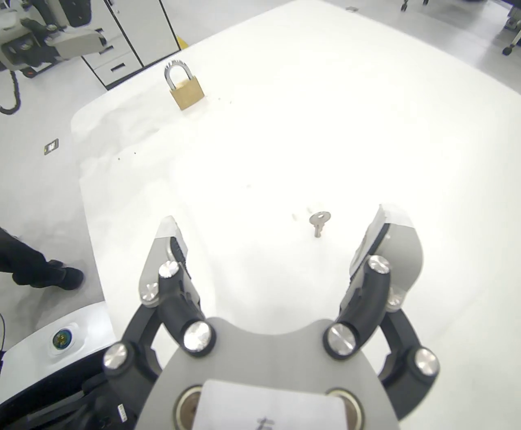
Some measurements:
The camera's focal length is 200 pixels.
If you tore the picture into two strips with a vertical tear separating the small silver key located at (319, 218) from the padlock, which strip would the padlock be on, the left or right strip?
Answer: Left.
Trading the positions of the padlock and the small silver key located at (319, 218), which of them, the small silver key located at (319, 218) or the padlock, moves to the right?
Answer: The padlock.
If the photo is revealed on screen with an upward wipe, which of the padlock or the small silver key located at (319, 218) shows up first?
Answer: The small silver key.
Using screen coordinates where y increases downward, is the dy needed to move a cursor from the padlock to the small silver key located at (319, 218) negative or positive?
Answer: Positive.
